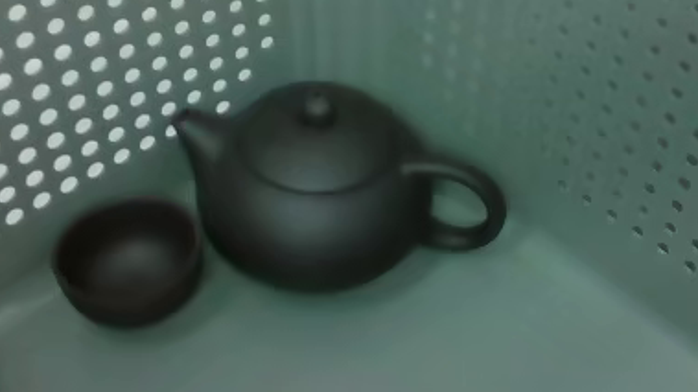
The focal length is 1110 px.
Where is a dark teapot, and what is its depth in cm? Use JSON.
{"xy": [312, 181], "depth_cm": 38.3}
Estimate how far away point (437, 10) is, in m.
0.39
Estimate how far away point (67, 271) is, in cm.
38.2
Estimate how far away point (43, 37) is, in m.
0.34
